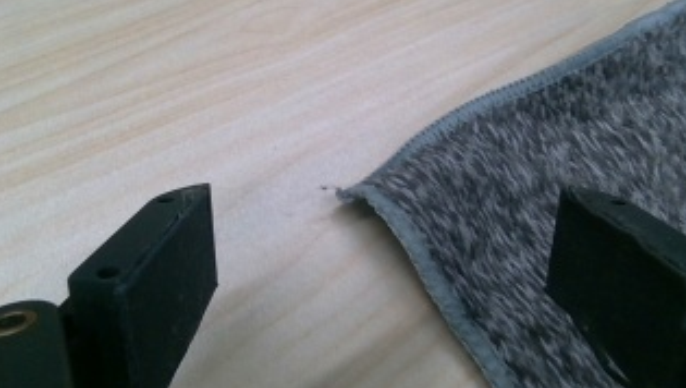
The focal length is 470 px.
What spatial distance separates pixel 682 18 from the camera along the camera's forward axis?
169 millimetres

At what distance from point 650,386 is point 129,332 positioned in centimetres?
7.7

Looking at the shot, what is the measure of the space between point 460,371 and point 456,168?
2.11 inches

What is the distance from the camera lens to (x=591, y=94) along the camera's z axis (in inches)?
5.97

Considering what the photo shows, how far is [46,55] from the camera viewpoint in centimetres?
14.4

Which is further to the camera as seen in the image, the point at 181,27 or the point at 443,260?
the point at 181,27

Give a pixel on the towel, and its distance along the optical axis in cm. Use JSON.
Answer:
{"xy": [645, 125], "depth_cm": 15.3}

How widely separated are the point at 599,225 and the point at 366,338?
0.06 meters

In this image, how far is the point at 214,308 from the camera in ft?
0.38

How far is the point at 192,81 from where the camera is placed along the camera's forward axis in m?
0.15

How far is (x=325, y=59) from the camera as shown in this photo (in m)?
0.16

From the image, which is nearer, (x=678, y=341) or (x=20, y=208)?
(x=678, y=341)

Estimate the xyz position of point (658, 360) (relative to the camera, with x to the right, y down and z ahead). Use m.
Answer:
(0.047, 0.025, 0.070)

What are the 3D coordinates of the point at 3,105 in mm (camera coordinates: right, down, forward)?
(-97, -25, 135)

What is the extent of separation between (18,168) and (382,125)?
10.3cm

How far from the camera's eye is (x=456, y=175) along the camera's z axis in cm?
13.2

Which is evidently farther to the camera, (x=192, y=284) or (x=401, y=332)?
(x=401, y=332)

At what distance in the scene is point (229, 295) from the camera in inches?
4.66
